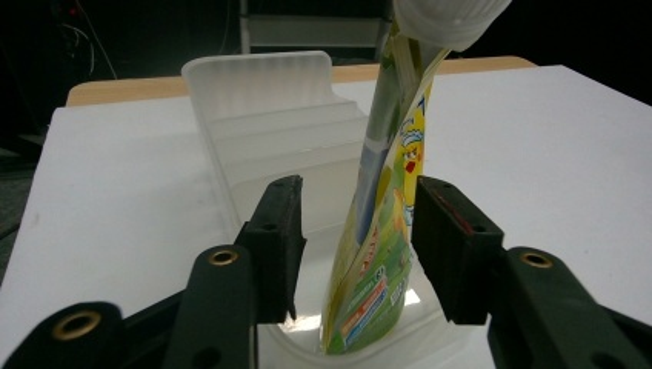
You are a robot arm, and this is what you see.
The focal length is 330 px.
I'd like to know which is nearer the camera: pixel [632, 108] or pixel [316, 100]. Pixel [316, 100].
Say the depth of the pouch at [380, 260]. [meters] Approx. 0.156 meters.
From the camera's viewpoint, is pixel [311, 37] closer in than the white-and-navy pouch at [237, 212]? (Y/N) Not visible.
